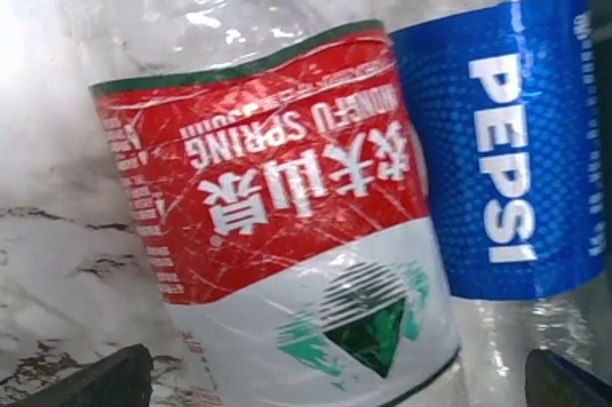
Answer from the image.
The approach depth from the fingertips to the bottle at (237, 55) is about 3 cm.
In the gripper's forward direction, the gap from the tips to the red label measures 2 cm.
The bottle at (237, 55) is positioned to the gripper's left.
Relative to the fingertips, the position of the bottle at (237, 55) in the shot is higher.
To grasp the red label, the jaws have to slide left.
